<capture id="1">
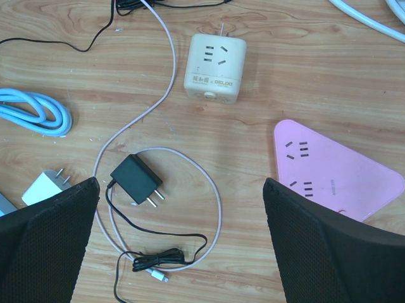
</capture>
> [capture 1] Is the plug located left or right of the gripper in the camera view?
left
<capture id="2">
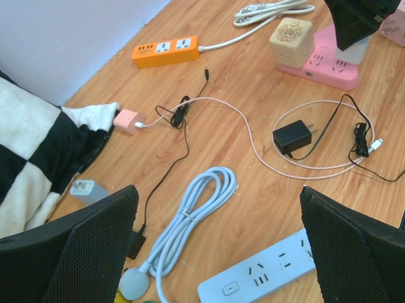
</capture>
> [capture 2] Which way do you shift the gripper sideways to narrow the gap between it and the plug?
right
